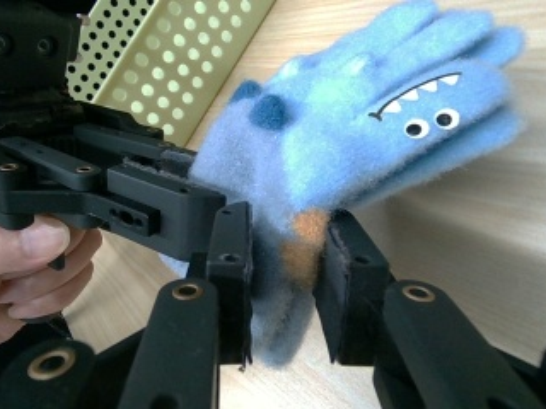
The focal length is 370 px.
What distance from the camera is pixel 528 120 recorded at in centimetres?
15.2

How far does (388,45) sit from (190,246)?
8.1 cm

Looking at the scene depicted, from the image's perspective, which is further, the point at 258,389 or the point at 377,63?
the point at 258,389

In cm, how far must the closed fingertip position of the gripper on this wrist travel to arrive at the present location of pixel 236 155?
2.8

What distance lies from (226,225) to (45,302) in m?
0.14

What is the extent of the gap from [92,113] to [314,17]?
17.9 cm

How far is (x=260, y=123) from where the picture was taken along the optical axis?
0.396 ft

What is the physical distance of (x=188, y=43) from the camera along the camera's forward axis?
27.9 centimetres

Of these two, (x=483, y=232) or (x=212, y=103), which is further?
(x=212, y=103)

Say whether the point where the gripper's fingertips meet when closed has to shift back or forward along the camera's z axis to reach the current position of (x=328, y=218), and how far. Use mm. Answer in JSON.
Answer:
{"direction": "back", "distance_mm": 22}

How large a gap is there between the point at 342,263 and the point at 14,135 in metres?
0.14

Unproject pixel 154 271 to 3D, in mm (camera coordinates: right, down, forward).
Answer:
(-86, 49, 262)

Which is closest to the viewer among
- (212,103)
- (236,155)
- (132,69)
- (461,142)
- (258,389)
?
(461,142)

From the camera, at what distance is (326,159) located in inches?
3.52

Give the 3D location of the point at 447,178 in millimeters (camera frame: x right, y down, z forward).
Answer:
(73, -11, 162)

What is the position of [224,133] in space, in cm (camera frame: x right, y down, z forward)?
(-1.7, -2.4, 12.7)

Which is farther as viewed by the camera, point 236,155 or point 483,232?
point 483,232

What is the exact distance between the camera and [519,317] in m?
0.13

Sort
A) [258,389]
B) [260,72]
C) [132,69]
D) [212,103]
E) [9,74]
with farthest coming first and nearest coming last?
1. [212,103]
2. [260,72]
3. [132,69]
4. [258,389]
5. [9,74]

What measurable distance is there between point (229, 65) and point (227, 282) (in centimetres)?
27.6

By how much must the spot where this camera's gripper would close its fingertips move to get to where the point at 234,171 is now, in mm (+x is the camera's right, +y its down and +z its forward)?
(-13, -18, 10)

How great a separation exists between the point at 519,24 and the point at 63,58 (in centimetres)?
20.4

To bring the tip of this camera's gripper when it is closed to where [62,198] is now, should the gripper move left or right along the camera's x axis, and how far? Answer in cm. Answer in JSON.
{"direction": "left", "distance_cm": 6.8}

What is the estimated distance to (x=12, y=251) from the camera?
13.1 centimetres

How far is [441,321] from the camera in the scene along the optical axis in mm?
58

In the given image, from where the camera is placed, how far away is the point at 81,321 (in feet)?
0.99

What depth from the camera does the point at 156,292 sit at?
0.25 meters
